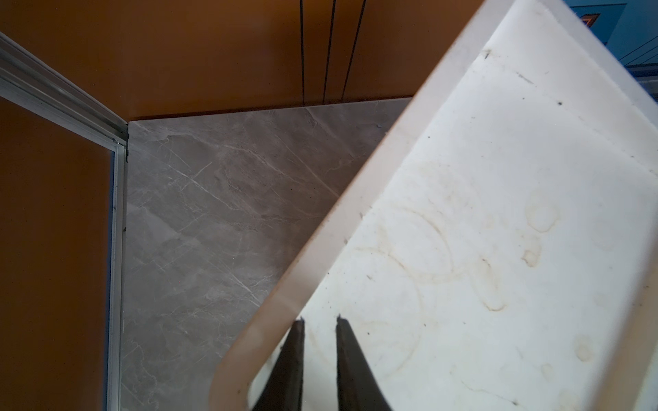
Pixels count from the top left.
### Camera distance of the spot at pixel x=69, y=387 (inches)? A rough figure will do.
12 inches

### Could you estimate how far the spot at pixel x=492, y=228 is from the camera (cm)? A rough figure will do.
14 centimetres

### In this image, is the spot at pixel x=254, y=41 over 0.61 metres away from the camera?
no

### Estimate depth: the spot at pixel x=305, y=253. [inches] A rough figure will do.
4 inches

